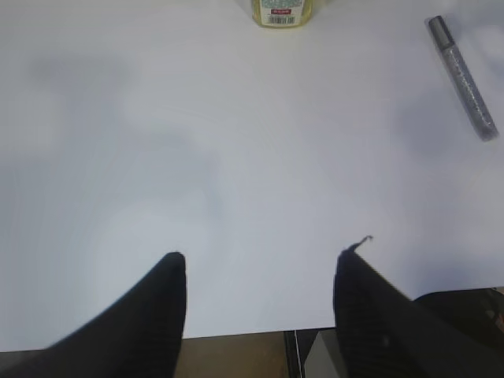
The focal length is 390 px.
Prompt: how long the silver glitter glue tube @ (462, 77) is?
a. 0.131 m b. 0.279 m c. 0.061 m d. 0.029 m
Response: a. 0.131 m

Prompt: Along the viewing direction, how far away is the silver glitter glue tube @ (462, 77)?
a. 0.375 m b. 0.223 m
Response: a. 0.375 m

